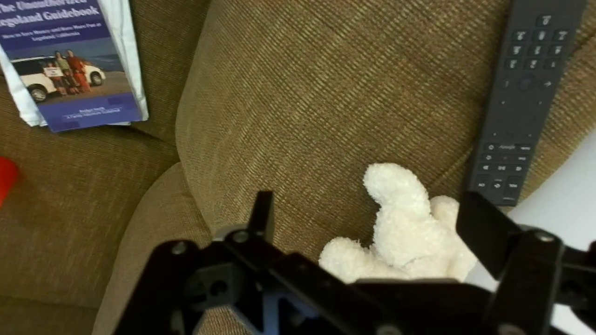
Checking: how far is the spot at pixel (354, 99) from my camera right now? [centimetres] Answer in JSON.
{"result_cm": 30.1}
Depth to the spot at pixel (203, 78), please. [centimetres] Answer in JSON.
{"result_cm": 45.0}
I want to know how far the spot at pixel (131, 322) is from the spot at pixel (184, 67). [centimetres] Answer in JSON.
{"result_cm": 59.3}
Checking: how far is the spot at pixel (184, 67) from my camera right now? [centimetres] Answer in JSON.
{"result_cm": 60.7}
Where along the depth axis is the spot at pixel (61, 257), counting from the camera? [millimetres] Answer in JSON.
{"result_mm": 766}
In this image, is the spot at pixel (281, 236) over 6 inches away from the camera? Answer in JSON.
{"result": true}
